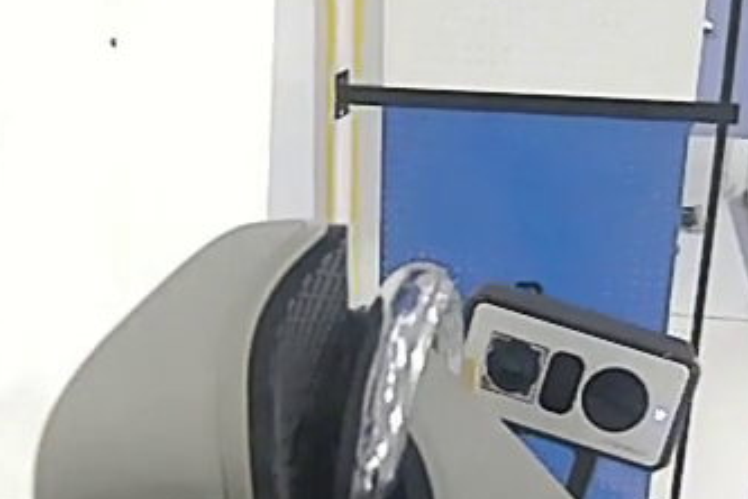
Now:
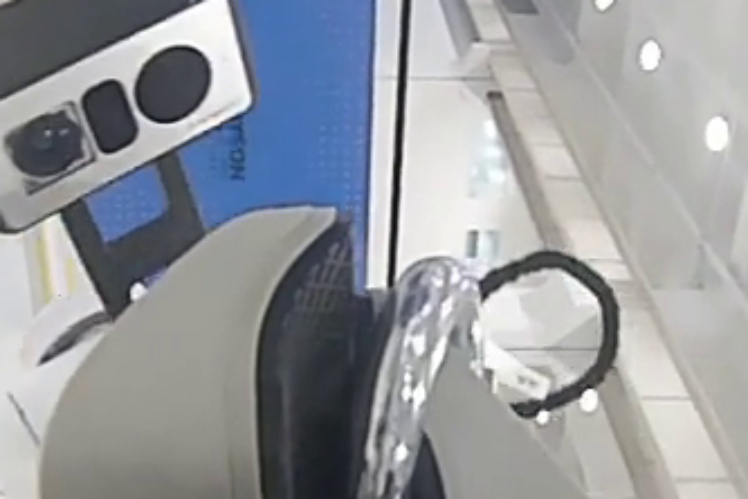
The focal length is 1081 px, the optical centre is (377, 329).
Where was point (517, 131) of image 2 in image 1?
out of view
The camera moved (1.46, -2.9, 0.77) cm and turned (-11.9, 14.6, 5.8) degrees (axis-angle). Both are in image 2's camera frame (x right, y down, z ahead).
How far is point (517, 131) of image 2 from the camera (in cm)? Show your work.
Same point in image 1: out of view, so can't triangulate
Estimated depth ≈ 714.2 cm
